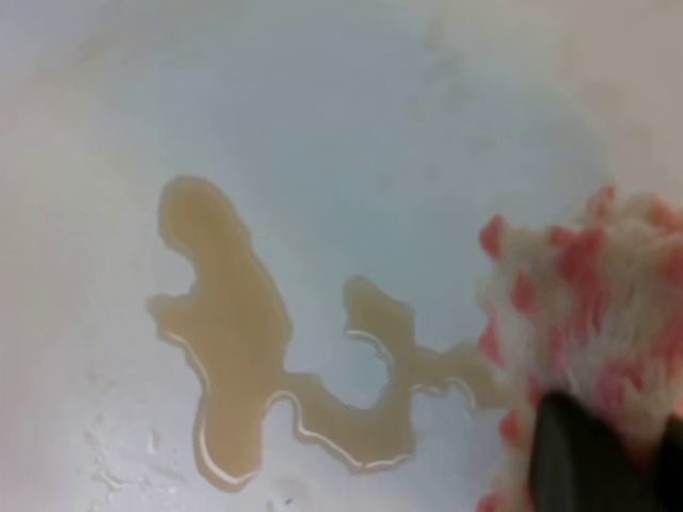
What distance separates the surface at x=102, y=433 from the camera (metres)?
0.222 m.
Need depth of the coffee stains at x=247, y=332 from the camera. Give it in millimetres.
201 mm.
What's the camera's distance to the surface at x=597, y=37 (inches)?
6.5 in.
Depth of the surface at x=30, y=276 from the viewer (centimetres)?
23.1 cm.
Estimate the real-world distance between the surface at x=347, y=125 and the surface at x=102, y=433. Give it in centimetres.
13.1 cm.
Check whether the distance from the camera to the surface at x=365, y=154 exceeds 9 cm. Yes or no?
Yes.
